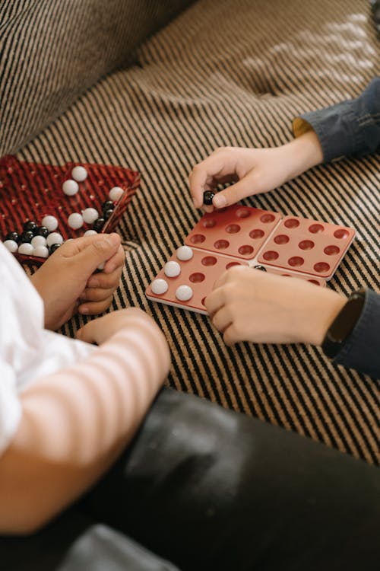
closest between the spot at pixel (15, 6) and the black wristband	black wristband
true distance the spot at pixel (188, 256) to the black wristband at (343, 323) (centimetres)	18.1
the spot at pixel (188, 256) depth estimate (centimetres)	81.7
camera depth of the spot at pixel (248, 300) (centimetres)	71.4
